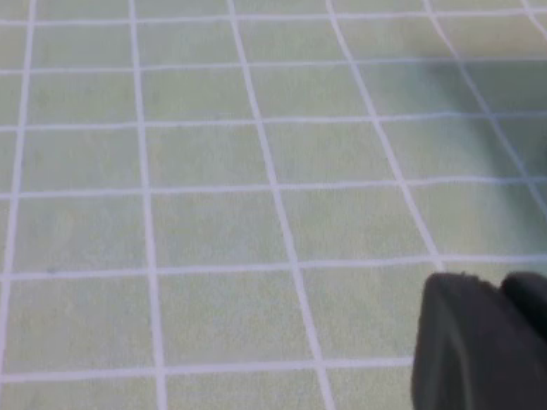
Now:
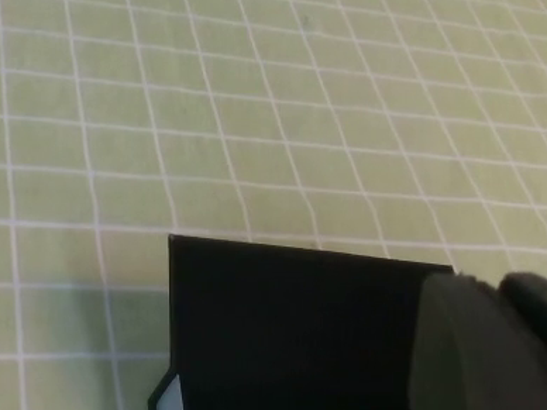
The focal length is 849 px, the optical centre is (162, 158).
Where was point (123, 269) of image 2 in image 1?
[475, 45]
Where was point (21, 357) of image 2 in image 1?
[376, 118]
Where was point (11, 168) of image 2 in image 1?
out of view
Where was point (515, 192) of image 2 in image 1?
out of view
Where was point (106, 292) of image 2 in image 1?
[461, 63]
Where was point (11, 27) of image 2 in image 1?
out of view
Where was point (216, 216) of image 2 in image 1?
out of view
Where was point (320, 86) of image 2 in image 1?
out of view
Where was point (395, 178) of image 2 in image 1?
out of view
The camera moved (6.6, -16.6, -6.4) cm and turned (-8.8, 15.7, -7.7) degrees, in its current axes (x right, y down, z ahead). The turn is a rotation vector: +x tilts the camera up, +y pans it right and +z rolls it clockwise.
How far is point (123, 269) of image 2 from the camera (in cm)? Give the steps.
Match in image 1: (475, 45)
Lens distortion: small
Corrected for the turn = (475, 45) rotated by (8.8, -15.7, 7.7) degrees = (255, -54)
Shift in y = -54 - 269 = -323 px
Pixels from centre = -54 - 158 = -212 px
Depth = (focal length * move down - pixels from centre * move ahead) / shift = (849 * (-16.6) - (-212) * (-6.4)) / (-323) = (-14093.4 - 1356.8) / (-323) = -15450.2 / (-323) = 47.8 cm
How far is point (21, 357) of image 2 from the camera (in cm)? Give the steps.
Match in image 1: (376, 118)
Lens distortion: small
Corrected for the turn = (376, 118) rotated by (8.8, -15.7, 7.7) degrees = (153, 2)
Shift in y = 2 - 357 = -355 px
Pixels from centre = 2 - 158 = -156 px
Depth = (focal length * move down - pixels from centre * move ahead) / shift = (849 * (-16.6) - (-156) * (-6.4)) / (-355) = (-14093.4 - 998.4) / (-355) = -15091.8 / (-355) = 42.5 cm
